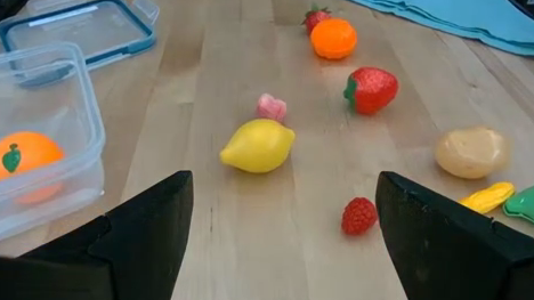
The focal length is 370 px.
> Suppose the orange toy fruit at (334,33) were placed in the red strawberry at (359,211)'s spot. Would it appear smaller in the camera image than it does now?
no
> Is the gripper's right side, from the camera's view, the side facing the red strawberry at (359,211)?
yes
